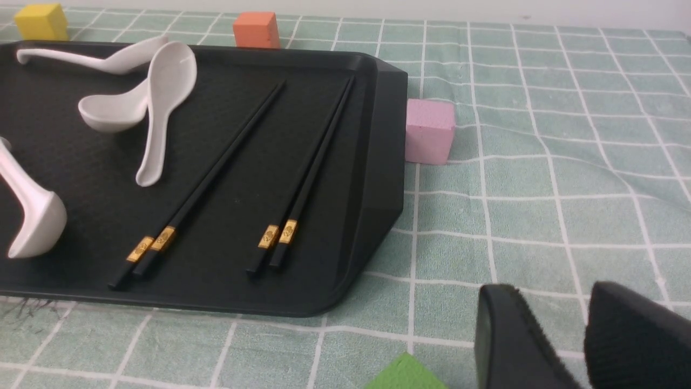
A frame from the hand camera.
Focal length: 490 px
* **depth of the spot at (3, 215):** 33.2 cm
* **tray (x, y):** (386, 162)
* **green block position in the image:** (405, 373)
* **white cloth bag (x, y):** not in view
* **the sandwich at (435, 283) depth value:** no sandwich in view
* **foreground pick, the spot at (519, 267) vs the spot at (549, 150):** the spot at (519, 267)
